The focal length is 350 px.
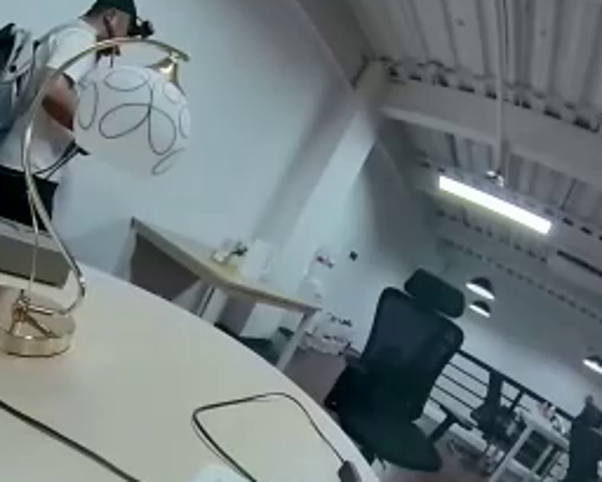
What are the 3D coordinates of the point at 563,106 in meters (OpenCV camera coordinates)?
(1.921, -1.082, 2.317)

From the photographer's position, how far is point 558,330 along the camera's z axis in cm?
393.9

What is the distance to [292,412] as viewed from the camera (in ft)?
1.78

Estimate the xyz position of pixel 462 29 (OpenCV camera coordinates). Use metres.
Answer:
(1.092, -1.511, 2.275)

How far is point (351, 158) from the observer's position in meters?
3.06

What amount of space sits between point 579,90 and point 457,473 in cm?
309.6

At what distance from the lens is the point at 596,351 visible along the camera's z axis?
3651 mm

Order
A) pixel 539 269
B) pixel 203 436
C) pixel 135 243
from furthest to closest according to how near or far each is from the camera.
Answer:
pixel 539 269
pixel 135 243
pixel 203 436

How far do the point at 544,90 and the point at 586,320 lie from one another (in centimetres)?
323.4

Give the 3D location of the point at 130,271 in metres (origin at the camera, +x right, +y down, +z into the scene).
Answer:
(-1.063, 0.162, 2.092)

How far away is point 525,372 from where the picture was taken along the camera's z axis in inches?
153.30

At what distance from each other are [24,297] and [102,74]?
28.4 centimetres

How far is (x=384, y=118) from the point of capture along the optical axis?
3.25m

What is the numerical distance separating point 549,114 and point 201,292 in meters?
3.02

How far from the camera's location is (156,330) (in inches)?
23.69

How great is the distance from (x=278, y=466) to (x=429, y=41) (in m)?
3.02

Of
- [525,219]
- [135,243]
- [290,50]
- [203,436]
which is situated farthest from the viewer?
[525,219]

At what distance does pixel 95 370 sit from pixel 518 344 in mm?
4937

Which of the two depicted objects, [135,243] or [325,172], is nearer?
[135,243]

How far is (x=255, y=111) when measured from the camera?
245.5cm

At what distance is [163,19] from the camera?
5.732ft

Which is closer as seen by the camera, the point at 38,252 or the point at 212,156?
the point at 38,252

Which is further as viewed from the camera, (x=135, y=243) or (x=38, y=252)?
(x=135, y=243)
